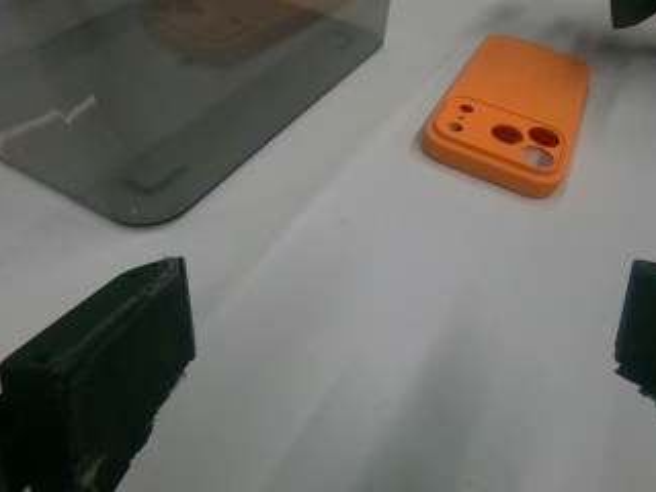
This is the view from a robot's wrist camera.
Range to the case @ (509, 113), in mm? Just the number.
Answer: 237
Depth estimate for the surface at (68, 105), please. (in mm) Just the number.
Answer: 144
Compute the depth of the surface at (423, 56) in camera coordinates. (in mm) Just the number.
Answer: 299
